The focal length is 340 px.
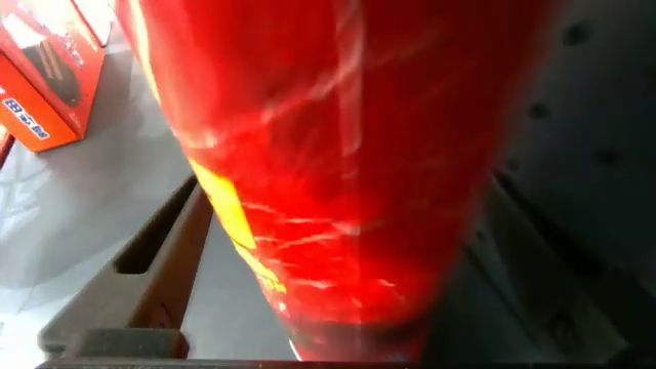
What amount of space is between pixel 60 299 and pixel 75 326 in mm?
169

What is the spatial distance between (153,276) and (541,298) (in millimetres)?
96

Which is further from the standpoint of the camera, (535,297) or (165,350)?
(535,297)

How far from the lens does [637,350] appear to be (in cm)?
6.3

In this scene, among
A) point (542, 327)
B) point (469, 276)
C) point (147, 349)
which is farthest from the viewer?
point (469, 276)

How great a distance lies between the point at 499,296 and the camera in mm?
164

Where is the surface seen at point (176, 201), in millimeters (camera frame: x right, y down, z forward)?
(-44, 5, 99)

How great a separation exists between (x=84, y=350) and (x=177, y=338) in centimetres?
1.5

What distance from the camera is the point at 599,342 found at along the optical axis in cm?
6.8

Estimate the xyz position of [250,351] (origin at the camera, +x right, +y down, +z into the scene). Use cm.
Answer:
(-3.8, 8.4, 16.7)

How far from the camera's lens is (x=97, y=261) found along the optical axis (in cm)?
20.7

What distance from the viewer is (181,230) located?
0.294 feet

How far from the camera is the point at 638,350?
0.207 ft

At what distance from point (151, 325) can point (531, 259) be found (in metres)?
0.096

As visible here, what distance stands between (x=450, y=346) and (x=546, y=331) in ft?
0.276

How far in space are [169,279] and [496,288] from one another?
0.153m

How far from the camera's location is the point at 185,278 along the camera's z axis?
0.093 m

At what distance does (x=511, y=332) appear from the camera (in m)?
0.153

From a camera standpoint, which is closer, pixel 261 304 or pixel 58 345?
pixel 58 345

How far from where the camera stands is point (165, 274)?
80mm

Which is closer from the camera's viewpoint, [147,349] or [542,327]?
[147,349]

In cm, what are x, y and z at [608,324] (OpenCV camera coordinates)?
(5.5, 2.8, 6.5)

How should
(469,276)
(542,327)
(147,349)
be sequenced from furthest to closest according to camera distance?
(469,276) > (542,327) > (147,349)
